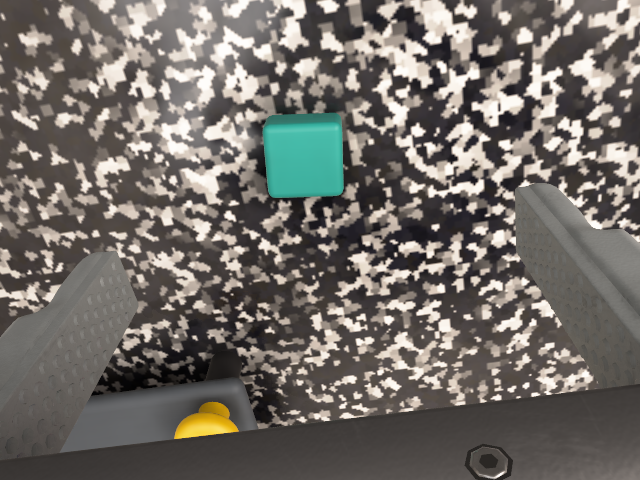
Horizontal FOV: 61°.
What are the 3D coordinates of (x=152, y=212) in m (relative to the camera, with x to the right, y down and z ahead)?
(-0.073, -0.012, 0.236)

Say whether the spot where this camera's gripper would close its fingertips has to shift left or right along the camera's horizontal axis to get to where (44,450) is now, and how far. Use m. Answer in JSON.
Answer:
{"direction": "left", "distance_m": 0.055}

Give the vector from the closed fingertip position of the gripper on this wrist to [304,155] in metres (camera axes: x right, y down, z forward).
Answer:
(-0.004, -0.035, 0.051)

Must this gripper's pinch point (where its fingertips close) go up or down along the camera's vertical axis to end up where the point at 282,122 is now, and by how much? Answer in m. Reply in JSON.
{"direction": "up", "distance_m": 0.047}

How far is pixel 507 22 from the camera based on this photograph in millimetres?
197

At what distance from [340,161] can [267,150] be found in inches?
1.10

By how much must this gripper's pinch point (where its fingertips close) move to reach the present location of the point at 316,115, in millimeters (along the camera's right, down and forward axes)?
(0, -51, 56)

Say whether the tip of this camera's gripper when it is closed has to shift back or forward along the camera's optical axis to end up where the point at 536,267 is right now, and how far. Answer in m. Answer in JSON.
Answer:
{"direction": "back", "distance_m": 0.020}

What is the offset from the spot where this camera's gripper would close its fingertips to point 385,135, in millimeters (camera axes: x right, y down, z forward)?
(28, -45, 65)

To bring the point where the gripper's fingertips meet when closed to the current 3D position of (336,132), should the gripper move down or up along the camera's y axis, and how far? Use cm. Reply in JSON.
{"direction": "up", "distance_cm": 4.3}

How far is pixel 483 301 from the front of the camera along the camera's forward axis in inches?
10.06

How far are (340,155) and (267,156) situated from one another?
2.8cm

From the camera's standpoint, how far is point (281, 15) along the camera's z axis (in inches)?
7.76

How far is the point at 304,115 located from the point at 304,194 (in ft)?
0.100

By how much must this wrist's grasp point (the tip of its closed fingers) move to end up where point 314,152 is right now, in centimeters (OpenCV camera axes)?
(-0.1, -3.6, 5.0)

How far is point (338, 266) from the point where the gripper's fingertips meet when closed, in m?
0.096

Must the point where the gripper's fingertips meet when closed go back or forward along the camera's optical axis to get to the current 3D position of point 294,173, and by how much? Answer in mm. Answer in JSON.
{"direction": "forward", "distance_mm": 54}

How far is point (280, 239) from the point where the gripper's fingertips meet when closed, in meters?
0.090

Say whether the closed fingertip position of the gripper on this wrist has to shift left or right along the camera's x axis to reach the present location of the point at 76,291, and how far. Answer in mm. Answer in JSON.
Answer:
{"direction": "left", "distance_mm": 60}

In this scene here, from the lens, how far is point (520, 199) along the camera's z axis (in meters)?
0.139
